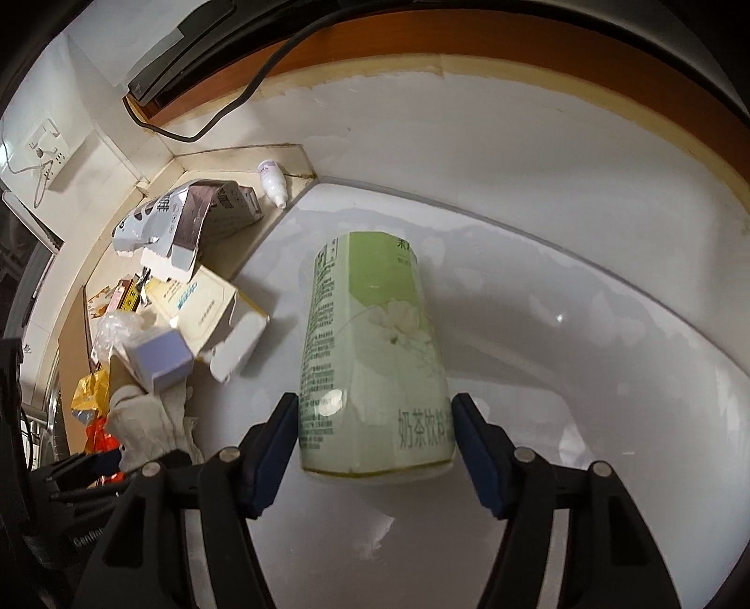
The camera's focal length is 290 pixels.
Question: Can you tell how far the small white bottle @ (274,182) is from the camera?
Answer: About 24.2 cm from the camera.

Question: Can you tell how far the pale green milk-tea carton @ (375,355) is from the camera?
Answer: About 10.0 cm from the camera.

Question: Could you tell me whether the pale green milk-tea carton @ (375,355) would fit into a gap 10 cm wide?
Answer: yes

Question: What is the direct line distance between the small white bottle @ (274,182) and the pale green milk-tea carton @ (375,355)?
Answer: Looks like 22.6 cm.

